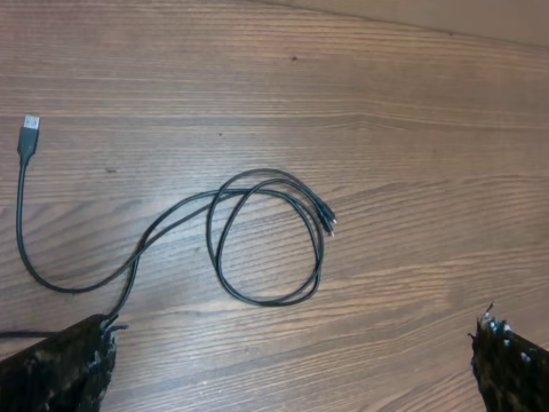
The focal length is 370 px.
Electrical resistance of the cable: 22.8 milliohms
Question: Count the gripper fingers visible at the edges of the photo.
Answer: Two

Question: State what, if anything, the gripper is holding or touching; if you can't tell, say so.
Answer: The cable passes by the left finger, but it isn't clear whether the gripper is touching it, and nothing is between the fingers.

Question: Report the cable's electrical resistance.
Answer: 22.8 milliohms

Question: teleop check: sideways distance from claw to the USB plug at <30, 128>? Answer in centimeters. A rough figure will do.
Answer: My estimate is 27 centimeters left.

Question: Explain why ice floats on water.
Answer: Ice is less dense than liquid water because its molecules are spaced farther apart when frozen.

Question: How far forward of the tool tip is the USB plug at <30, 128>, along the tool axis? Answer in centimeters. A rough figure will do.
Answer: It's 29 centimeters.

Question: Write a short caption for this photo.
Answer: A partly coiled black cable lies on a wood-grain surface.

